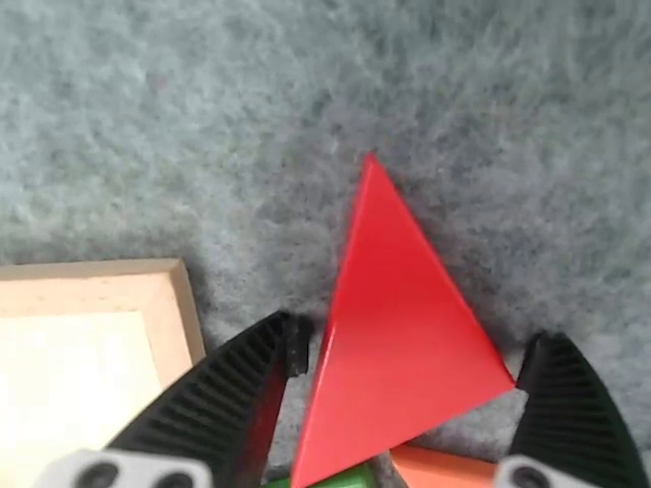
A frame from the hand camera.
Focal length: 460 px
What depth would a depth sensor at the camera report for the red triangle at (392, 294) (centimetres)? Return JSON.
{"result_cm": 10.3}

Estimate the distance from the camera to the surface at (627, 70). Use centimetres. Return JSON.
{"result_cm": 8.9}

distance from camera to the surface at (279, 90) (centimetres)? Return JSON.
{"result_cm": 9.4}

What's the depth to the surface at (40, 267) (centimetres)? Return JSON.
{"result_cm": 10.9}

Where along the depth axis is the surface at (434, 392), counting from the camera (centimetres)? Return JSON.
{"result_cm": 11.1}

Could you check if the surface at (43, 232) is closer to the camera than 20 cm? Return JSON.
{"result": true}

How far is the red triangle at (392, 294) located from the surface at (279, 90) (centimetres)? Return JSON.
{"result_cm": 5.0}

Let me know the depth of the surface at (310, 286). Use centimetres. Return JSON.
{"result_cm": 11.0}

